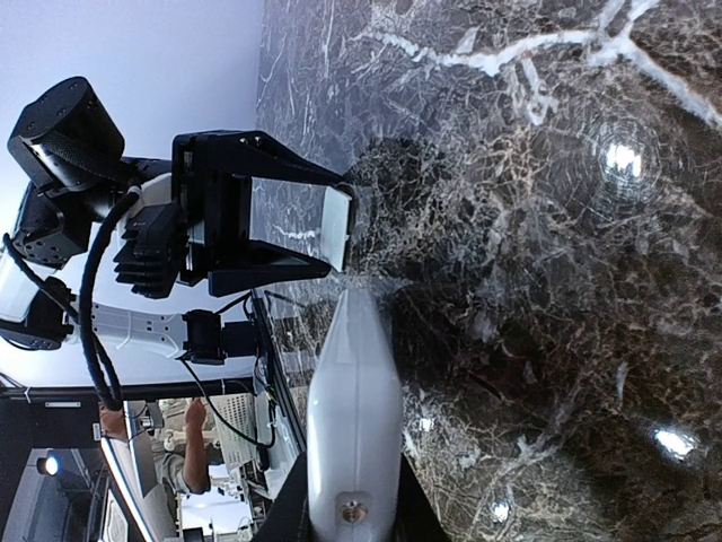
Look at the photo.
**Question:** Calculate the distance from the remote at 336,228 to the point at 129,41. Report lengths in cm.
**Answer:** about 69 centimetres

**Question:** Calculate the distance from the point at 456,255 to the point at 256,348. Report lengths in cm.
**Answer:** about 55 centimetres

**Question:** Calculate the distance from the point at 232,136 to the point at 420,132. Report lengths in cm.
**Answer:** about 13 centimetres

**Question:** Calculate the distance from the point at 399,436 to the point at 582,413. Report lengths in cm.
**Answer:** about 5 centimetres

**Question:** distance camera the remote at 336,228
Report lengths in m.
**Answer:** about 0.25 metres

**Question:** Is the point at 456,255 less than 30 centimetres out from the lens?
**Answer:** yes

